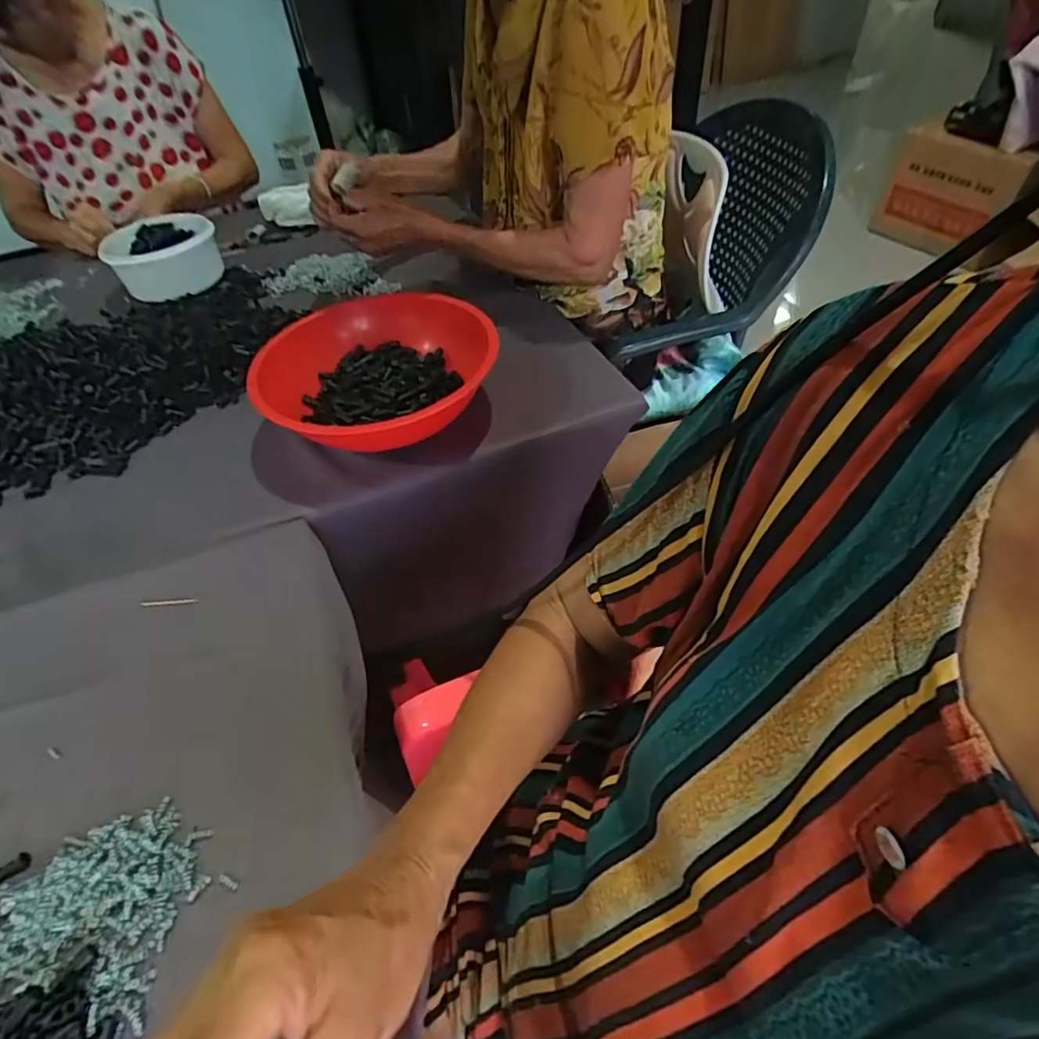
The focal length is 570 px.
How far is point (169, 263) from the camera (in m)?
0.814
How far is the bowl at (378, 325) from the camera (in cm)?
59.4
